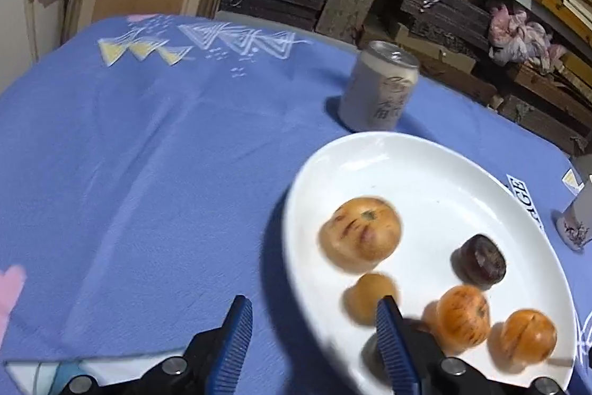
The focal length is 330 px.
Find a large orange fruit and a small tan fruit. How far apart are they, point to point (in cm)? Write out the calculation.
Large orange fruit: at (522, 342), depth ≈ 17.2 cm
Small tan fruit: at (369, 298), depth ≈ 17.4 cm
Gap in the image plane ≈ 11.3 cm
Depth gap = 17.4 - 17.2 = 0.2 cm
Straight-line distance = √(gap in the image plane² + depth gap²) = √(11.3² + 0.2²) = 11.3 cm
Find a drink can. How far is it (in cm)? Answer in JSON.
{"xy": [379, 87], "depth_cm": 28.1}
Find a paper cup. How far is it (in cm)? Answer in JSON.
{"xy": [589, 212], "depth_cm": 29.4}
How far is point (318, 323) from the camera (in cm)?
14.5
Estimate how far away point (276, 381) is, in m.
0.16
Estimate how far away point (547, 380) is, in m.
0.06
